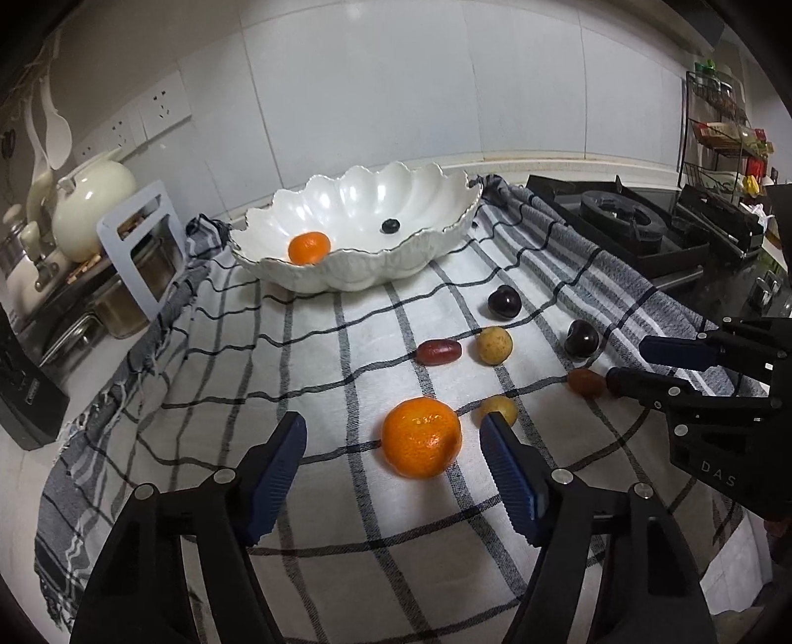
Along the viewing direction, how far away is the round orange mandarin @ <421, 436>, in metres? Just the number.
0.145
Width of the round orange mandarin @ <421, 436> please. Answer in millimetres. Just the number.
42
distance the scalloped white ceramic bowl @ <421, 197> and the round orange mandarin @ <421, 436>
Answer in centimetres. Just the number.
33.8
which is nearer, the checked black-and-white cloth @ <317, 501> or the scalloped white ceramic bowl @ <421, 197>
checked black-and-white cloth
